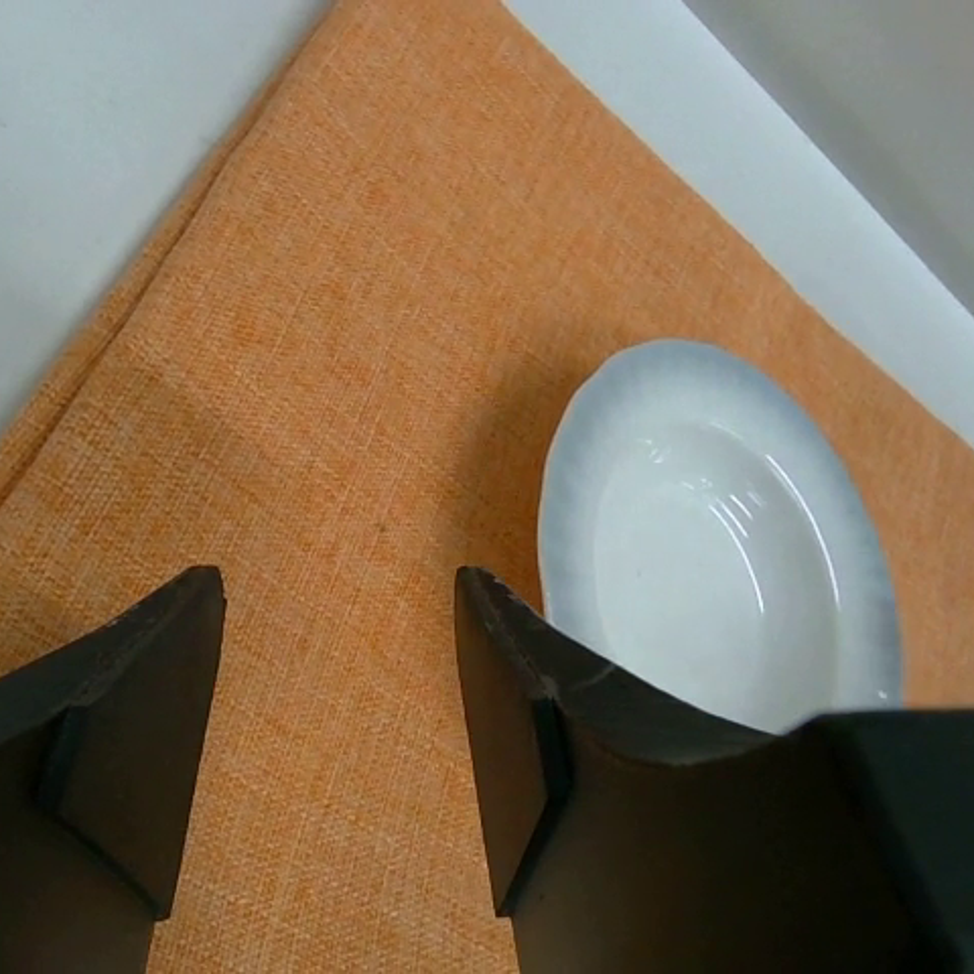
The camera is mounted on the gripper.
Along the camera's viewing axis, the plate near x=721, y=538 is 30.3 centimetres out.
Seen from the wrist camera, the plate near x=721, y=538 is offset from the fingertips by 13.7 centimetres to the right.
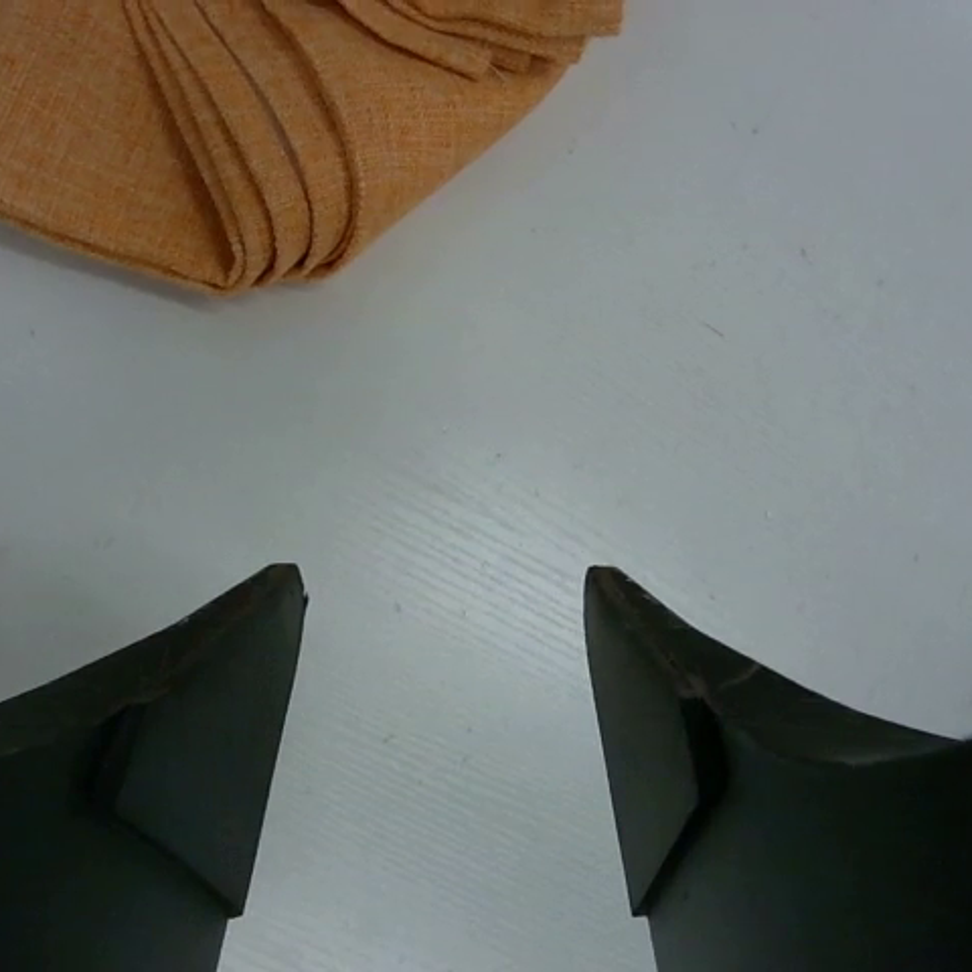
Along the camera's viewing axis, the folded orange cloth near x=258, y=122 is 25.4 centimetres out.
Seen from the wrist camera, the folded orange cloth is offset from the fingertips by 6.7 centimetres to the left.
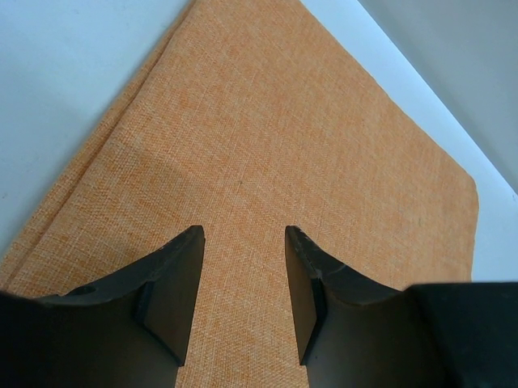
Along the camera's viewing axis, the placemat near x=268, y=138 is 26.5 centimetres out.
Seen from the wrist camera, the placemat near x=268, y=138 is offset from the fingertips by 1.2 centimetres to the right.
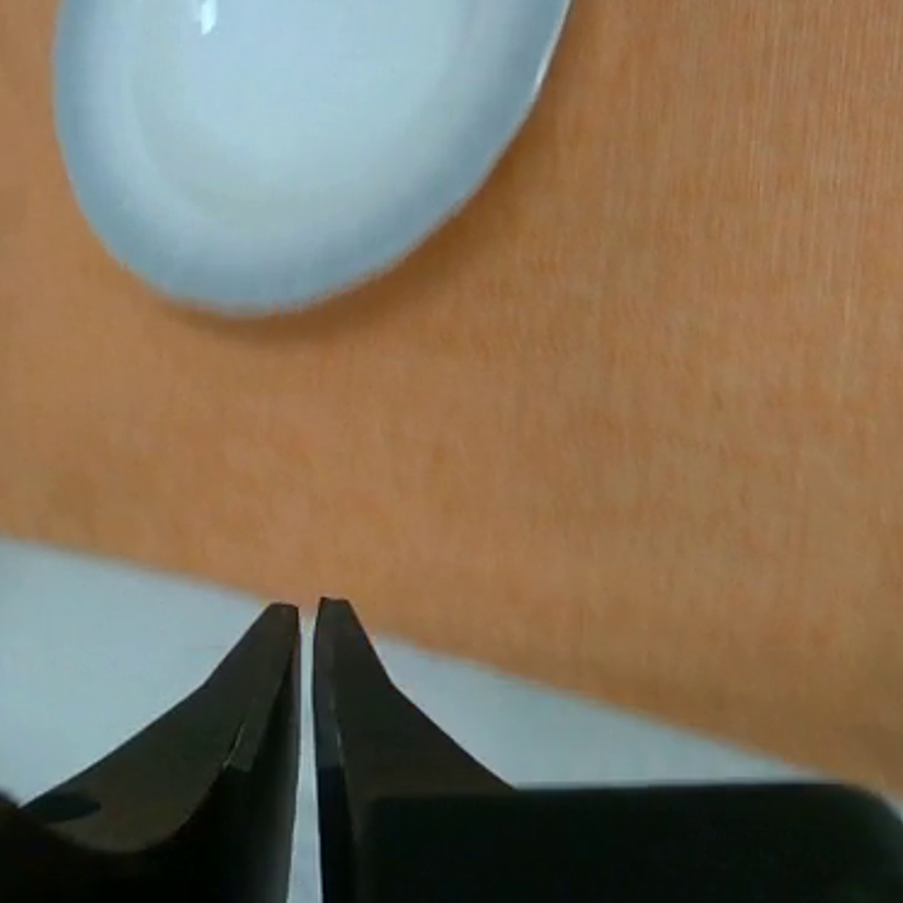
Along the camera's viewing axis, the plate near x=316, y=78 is 29.9 centimetres out.
